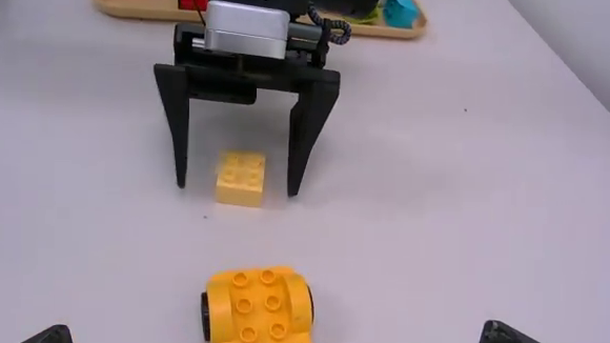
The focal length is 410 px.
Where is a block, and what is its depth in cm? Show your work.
Position in the image: (239, 185)
Opposite edges: (238, 204), (243, 151)
Size in pixels = sqrt((243 - 238)^2 + (204 - 151)^2) = 53 px
Physical size ≈ 4.1 cm
Distance = focal length * physical size / size in pixels = 410 * 4.1 / 53 = 31.7 cm
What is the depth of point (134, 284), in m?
0.250
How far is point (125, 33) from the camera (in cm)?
41.1
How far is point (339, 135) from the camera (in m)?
0.361
